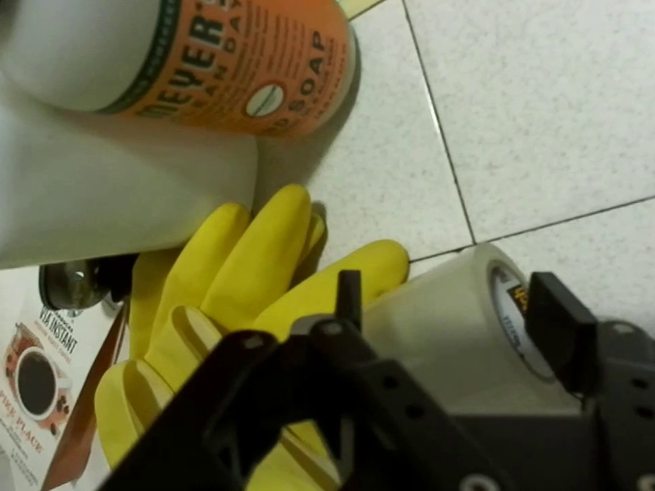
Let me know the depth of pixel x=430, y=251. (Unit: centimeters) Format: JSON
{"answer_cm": 20.8}
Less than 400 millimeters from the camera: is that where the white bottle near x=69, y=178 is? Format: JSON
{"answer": true}
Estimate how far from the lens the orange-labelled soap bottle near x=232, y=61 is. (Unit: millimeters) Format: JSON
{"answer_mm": 157}
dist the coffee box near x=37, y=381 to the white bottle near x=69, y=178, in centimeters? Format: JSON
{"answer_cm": 24.2}
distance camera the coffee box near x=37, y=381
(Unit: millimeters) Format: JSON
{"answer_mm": 350}
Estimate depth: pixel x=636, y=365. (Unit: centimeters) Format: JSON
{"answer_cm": 9.9}
